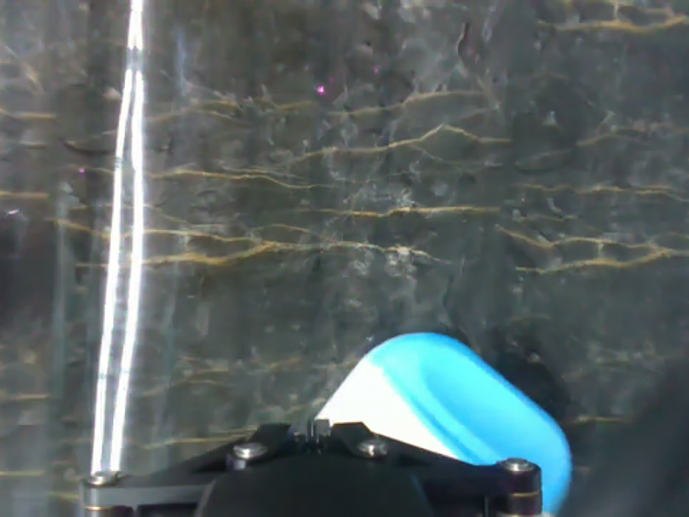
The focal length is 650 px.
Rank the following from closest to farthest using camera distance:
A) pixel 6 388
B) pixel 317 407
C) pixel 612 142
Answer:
pixel 6 388 → pixel 317 407 → pixel 612 142

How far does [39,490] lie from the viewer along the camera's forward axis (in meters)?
0.34

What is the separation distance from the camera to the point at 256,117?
35.2cm

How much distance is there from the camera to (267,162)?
356 millimetres

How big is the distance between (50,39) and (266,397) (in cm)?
22.2

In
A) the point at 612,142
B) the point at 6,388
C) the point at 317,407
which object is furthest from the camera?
the point at 612,142

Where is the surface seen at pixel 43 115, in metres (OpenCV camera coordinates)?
(-0.154, -0.073, 0.329)

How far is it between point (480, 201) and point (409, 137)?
0.190ft

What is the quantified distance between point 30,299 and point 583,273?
32.2 centimetres

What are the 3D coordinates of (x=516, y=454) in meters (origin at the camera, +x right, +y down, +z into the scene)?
(0.099, 0.113, 0.379)

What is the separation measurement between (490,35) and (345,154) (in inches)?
4.36

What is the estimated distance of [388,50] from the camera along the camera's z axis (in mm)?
368

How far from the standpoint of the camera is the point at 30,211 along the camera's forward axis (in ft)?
1.09

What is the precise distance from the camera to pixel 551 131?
1.298 feet

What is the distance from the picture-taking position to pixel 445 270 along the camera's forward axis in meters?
0.39

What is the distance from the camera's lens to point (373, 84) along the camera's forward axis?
14.50 inches

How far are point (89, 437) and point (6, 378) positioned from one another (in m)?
0.05

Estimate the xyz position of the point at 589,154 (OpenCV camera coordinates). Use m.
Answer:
(0.150, -0.064, 0.403)

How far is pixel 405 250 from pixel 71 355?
0.636 ft

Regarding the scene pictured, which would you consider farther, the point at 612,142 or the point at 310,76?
the point at 612,142

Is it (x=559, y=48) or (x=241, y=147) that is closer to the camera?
(x=241, y=147)

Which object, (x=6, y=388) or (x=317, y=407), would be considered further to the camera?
(x=317, y=407)

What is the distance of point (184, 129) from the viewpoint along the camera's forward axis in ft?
1.13
